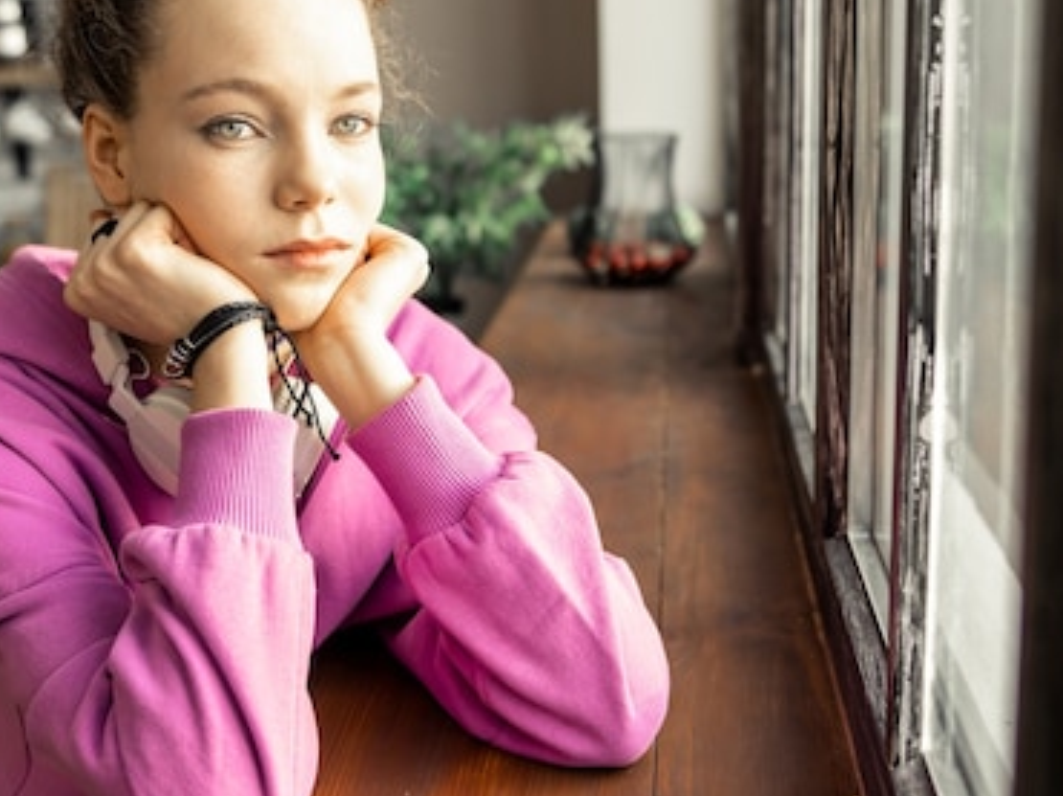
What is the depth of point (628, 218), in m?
2.98
